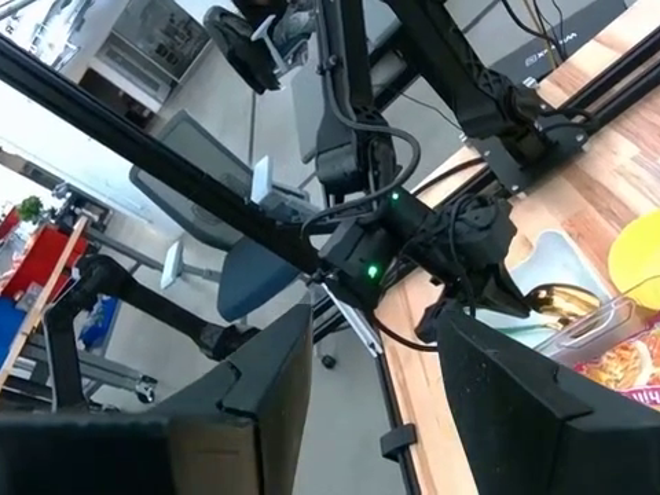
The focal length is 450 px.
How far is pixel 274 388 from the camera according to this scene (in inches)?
2.64

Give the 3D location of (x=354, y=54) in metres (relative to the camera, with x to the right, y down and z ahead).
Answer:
(0.023, -0.185, 0.427)

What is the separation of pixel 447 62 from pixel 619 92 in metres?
0.261

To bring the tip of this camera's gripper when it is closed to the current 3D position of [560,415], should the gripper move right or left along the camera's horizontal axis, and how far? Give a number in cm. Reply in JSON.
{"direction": "right", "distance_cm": 1.9}

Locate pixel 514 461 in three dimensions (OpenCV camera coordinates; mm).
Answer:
(29, 34, 70)

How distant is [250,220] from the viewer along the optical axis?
0.654m

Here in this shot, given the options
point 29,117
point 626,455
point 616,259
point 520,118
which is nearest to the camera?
point 626,455

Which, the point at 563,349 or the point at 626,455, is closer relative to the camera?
the point at 626,455

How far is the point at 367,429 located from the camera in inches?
68.49

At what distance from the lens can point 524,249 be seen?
0.617 m

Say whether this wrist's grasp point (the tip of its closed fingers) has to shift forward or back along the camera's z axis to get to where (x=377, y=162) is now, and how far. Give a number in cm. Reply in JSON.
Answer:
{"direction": "forward", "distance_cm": 30.8}

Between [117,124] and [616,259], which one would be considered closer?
[616,259]

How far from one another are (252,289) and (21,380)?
179.9 centimetres

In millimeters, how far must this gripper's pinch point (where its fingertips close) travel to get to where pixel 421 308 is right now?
616

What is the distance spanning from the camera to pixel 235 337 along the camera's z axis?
83.9 cm

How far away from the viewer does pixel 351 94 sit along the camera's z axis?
0.421 meters

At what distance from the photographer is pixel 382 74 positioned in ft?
3.528

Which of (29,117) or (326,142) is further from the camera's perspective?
(29,117)

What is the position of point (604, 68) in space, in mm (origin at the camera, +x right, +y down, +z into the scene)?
(419, -274, 671)

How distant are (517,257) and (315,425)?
5.167 ft

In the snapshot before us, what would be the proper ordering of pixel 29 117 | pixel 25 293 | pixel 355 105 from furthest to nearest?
1. pixel 29 117
2. pixel 25 293
3. pixel 355 105

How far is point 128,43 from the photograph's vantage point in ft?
16.038

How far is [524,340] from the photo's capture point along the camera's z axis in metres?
0.535

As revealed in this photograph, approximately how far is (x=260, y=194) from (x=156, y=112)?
13.745ft

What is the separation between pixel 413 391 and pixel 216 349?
37.6 cm

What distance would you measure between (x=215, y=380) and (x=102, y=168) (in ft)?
13.622

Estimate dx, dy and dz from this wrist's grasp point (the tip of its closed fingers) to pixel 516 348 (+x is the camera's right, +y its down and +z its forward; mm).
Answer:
(22, 0, -28)
